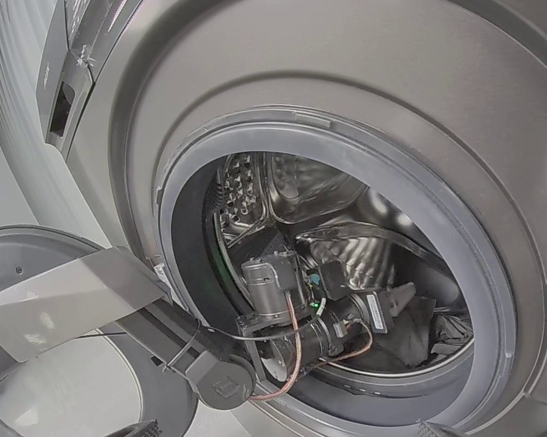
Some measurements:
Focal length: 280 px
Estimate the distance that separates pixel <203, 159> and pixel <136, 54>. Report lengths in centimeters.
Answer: Roughly 8.7 cm in a straight line.
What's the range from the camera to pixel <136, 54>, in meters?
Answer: The depth is 0.170 m.
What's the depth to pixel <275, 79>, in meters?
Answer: I'd say 0.138 m.
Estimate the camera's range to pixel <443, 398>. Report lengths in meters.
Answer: Somewhere near 0.178 m.
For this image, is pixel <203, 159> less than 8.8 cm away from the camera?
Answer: No.
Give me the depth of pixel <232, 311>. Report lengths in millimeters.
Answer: Maybe 356 mm.
